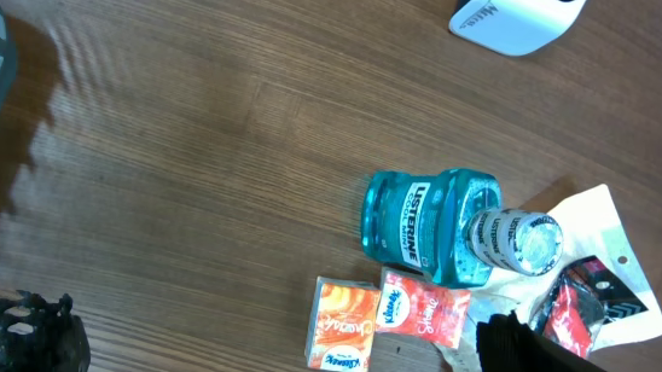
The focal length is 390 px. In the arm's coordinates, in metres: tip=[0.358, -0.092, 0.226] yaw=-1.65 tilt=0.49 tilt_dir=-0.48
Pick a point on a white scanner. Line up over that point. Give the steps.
White scanner: at (516, 15)
Going straight down, the gripper lands at: (228, 235)
Offset right in the picture: about 0.229 m
Offset up in the picture: about 0.184 m
Picture right, in the arm's axes = (cos(yaw), sin(yaw)) = (cos(-1.65), sin(-1.65)) = (-0.079, -0.997)
Picture up, in the arm's axes = (-sin(yaw), cos(yaw)) = (0.997, -0.079)
Move = offset right * picture right + offset up * picture up = 0.229 * (-0.079, -0.997) + 0.184 * (0.997, -0.079) = (0.165, -0.243) m
Target = tip + move = (0.358, -0.092) + (0.165, -0.243) = (0.523, -0.335) m
Distance to move = sqrt(0.165^2 + (-0.243)^2) = 0.294 m
Lined up before the move (within 0.02 m)? 0.294 >= 0.02, so no
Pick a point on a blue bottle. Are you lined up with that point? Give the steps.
Blue bottle: at (437, 227)
Going straight down, the gripper lands at: (228, 235)
Offset right in the picture: about 0.119 m
Offset up in the picture: about 0.015 m
Picture right, in the arm's axes = (cos(yaw), sin(yaw)) = (cos(-1.65), sin(-1.65)) = (-0.079, -0.997)
Picture up, in the arm's axes = (-sin(yaw), cos(yaw)) = (0.997, -0.079)
Move = offset right * picture right + offset up * picture up = 0.119 * (-0.079, -0.997) + 0.015 * (0.997, -0.079) = (0.006, -0.120) m
Target = tip + move = (0.358, -0.092) + (0.006, -0.120) = (0.364, -0.212) m
Distance to move = sqrt(0.006^2 + (-0.120)^2) = 0.120 m
Lined up (within 0.02 m)? 0.120 >= 0.02, so no
